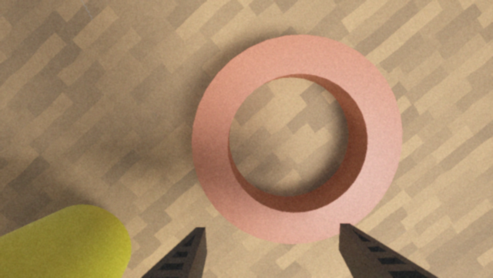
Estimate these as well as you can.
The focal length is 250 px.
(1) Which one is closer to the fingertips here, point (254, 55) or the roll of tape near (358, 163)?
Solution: roll of tape
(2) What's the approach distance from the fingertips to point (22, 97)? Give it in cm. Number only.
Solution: 5
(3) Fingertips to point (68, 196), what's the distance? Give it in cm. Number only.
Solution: 13
